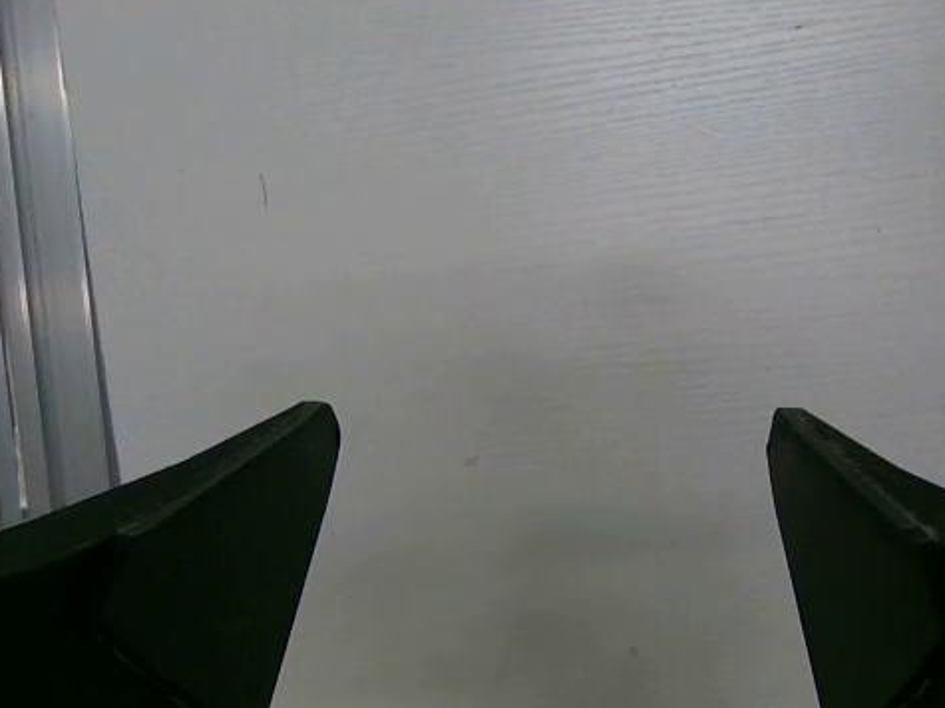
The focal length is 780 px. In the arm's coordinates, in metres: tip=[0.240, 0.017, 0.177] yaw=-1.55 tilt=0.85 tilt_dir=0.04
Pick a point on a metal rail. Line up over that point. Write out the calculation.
Metal rail: at (14, 249)
Spot straight below the gripper: (577, 360)
Error right in the picture ≈ -0.254 m
Error up in the picture ≈ 0.047 m
Picture right, in the arm's axes = (cos(yaw), sin(yaw)) = (cos(-1.55), sin(-1.55)) = (0.021, -1.000)
Picture up, in the arm's axes = (-sin(yaw), cos(yaw)) = (1.000, 0.021)
Move = error right × picture right + error up × picture up = -0.254 × (0.021, -1.000) + 0.047 × (1.000, 0.021) = (0.042, 0.255) m
Goal = tip + move = (0.240, 0.017) + (0.042, 0.255) = (0.282, 0.272) m
Distance to move = √(0.042² + 0.255²) = 0.258 m
Lined up before moving (within 0.02 m)? 0.258 ≥ 0.02, so no
